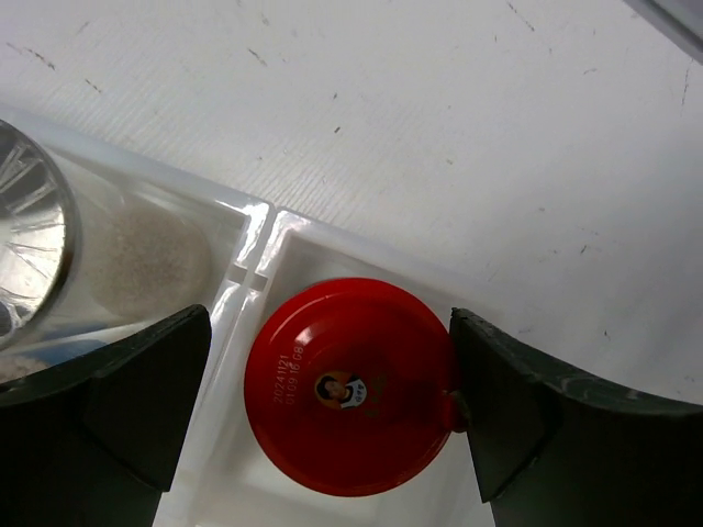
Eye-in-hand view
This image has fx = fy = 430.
How much distance separates the camera from the silver-lidded cylinder at pixel (28, 236), in centimetres? Answer in JSON. -> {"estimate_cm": 11.0}
What is the Euclidean distance between the white tray at pixel (256, 261) and pixel (122, 42), in centimetres? Answer in JSON. -> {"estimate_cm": 19.0}
How do the white tray at pixel (256, 261) and pixel (122, 42) compare, which is closer to the camera? Answer in JSON. -> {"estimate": "white tray at pixel (256, 261)"}
How much is the distance from the silver-lidded cylinder at pixel (28, 236) to the red-capped brown jar at pixel (349, 384), in centimetres? Answer in JSON. -> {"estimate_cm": 9.5}
